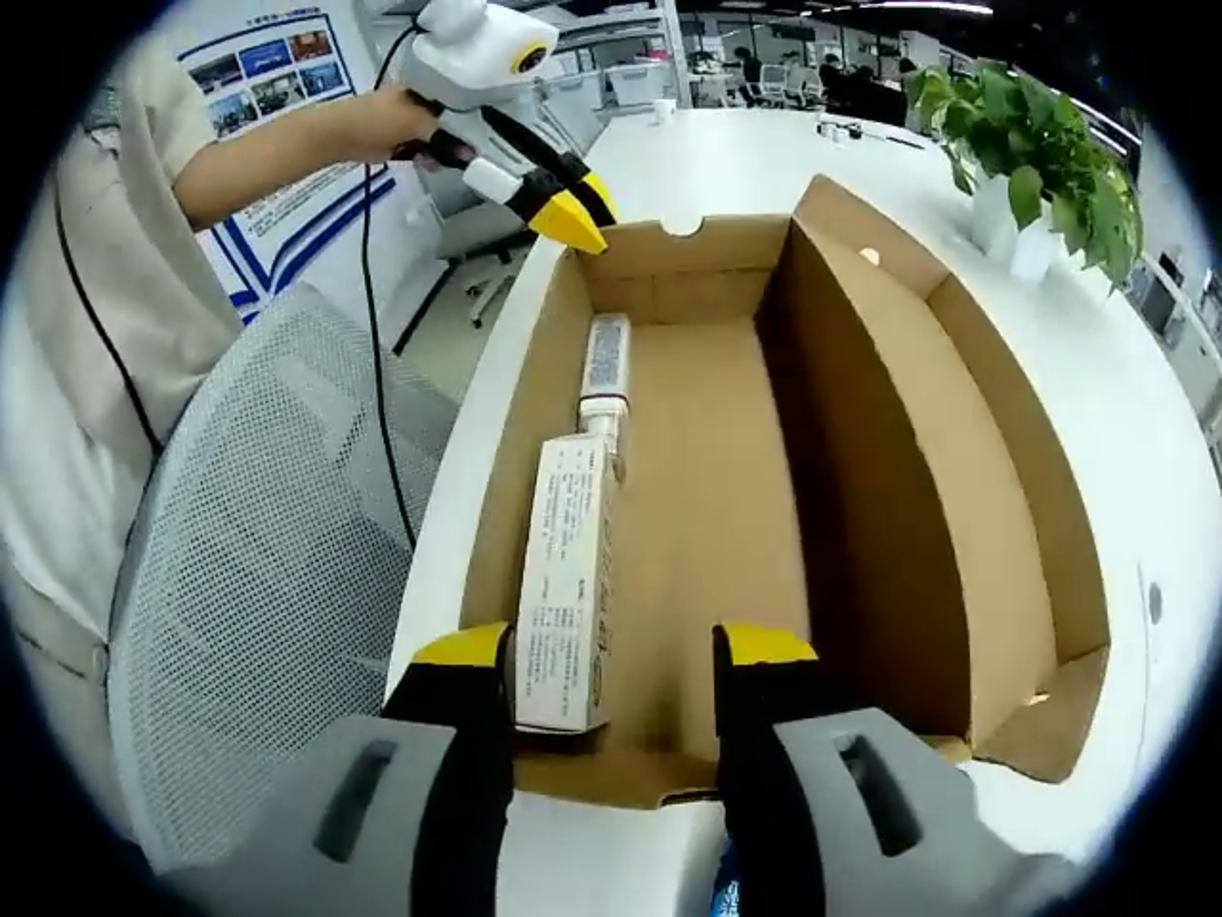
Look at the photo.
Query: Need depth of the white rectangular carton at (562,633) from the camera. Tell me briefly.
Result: It's roughly 12.6 cm from the lens.
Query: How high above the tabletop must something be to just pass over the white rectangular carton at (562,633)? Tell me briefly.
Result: Its top is 6.4 cm up.
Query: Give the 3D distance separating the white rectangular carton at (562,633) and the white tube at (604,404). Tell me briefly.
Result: I'd say 13.5 cm.
